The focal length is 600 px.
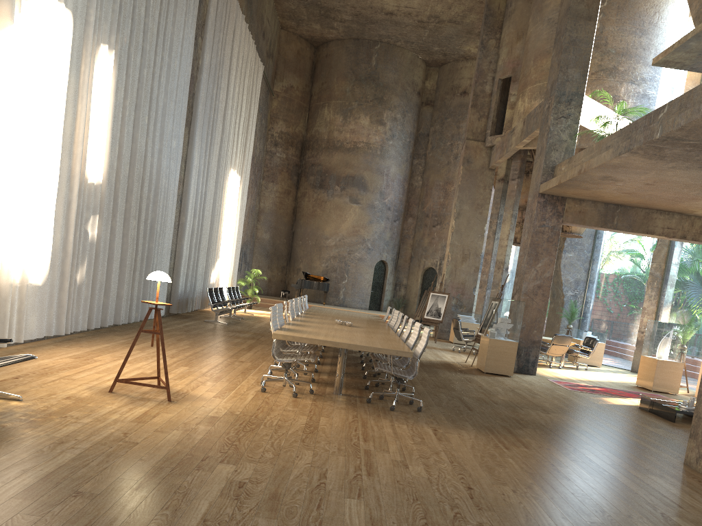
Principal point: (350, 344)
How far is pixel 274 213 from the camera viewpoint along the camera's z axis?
26.5 metres

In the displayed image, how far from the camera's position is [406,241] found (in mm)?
27991

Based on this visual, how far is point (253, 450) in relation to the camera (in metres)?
4.85

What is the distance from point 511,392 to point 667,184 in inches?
177

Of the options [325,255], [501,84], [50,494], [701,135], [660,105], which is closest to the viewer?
[50,494]

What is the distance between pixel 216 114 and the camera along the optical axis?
16165 millimetres

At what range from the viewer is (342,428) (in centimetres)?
598

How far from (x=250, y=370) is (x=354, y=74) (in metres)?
20.5

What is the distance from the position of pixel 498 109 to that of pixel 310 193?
978 centimetres

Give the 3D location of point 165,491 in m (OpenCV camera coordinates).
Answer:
(-1.15, 0.91, 3.74)

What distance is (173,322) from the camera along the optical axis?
13476mm

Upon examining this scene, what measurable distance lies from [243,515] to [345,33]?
25438mm

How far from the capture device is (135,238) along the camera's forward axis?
11307 millimetres

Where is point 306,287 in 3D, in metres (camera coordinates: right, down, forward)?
(-1.81, -2.34, 24.67)

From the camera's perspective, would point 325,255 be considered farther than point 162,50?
Yes

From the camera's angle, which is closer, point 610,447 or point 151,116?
point 610,447

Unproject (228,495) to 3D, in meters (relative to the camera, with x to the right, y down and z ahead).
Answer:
(-0.78, 0.96, 3.83)

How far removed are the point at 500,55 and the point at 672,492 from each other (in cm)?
1727

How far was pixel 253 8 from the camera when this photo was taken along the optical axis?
1952cm

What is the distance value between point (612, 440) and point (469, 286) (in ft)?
42.5

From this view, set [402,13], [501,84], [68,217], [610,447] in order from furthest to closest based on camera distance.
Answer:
[402,13], [501,84], [68,217], [610,447]

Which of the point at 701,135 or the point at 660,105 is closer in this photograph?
the point at 701,135

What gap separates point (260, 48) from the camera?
2165 cm
